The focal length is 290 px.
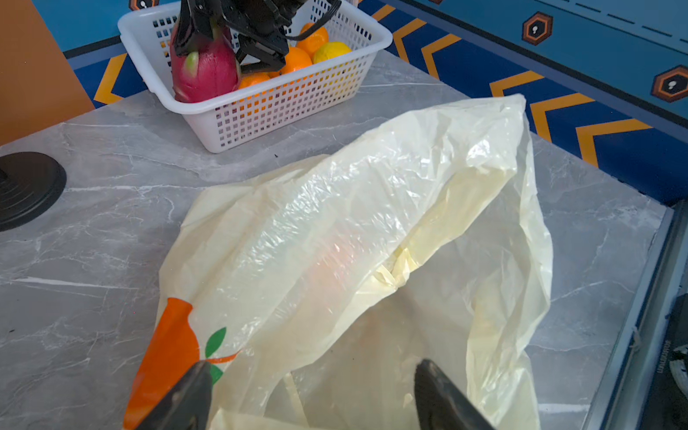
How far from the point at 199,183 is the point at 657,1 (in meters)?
0.655

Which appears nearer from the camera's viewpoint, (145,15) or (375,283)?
(375,283)

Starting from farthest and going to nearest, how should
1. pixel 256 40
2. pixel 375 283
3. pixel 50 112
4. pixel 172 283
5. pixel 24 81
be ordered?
pixel 50 112 > pixel 24 81 > pixel 256 40 > pixel 375 283 > pixel 172 283

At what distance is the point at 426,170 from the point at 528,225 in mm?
84

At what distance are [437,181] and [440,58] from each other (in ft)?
1.963

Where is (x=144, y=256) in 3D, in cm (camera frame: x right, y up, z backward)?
(-23.1, -4.5, -31.5)

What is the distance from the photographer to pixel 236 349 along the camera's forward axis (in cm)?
14.6

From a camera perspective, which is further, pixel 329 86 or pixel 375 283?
pixel 329 86

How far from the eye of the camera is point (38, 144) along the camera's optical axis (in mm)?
380

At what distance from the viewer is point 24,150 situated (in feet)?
1.219

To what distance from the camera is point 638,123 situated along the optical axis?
507 mm

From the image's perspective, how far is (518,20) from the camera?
53.6 cm

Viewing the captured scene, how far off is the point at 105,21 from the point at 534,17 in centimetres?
68.4

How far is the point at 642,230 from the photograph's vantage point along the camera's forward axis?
1.456 feet

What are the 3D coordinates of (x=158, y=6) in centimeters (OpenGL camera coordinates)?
(-29.2, 30.5, -42.5)

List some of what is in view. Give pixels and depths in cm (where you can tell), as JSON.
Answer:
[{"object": "plastic bag", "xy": [358, 207], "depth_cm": 15.7}, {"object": "white basket", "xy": [268, 121], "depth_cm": 42.2}, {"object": "lemon", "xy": [331, 51]}, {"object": "dragon fruit", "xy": [205, 76], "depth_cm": 32.3}]

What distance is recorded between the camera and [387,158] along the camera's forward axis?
6.09 inches

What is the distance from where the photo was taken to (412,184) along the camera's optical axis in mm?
161
